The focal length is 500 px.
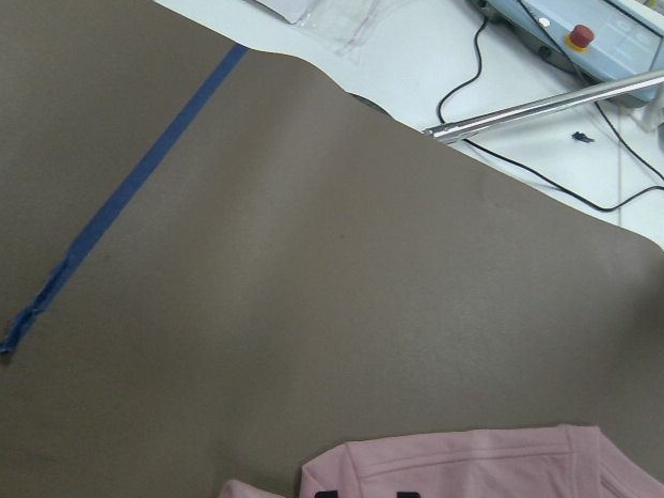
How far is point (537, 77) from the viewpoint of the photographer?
0.657 meters

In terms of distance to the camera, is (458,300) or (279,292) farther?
(458,300)

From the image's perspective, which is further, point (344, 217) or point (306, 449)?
point (344, 217)

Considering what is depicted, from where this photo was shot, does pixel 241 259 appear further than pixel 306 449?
Yes

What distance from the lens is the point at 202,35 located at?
35.6 cm

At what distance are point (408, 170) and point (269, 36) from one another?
0.960ft

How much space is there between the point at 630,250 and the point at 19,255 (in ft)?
1.310

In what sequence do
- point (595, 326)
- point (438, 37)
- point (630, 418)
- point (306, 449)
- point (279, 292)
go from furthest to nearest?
point (438, 37), point (595, 326), point (630, 418), point (279, 292), point (306, 449)

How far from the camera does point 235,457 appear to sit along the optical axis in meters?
0.225

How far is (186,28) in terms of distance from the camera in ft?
1.165

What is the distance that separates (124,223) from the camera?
10.50 inches

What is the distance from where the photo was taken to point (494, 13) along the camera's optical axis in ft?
2.243

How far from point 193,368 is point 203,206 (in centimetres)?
9.4

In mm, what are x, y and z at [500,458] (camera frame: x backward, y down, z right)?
(-261, 111, 89)

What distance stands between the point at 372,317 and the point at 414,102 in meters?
0.353

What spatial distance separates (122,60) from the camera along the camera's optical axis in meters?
0.324

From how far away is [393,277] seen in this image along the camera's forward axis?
0.983 ft

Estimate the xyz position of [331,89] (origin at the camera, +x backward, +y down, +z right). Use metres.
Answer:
(-0.367, -0.117, 0.000)

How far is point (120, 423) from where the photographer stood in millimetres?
218

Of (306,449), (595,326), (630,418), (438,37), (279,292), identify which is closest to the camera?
(306,449)

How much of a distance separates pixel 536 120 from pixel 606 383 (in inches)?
15.51

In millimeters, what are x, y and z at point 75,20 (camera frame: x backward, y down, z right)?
(-329, -151, -170)

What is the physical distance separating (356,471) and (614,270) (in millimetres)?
245
